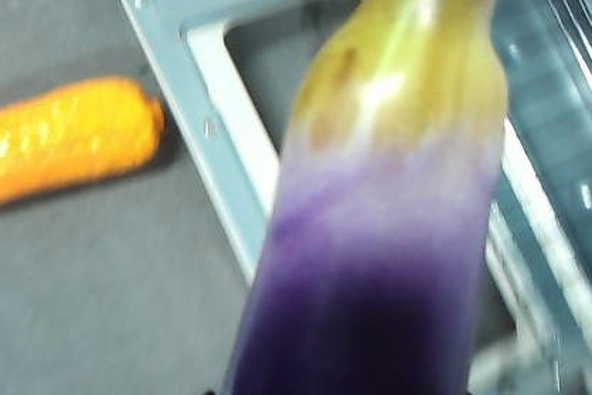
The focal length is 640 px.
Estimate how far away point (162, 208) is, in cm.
36.3
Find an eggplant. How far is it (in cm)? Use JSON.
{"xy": [344, 392], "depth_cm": 9.3}
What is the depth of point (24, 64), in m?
0.359
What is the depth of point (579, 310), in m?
0.365
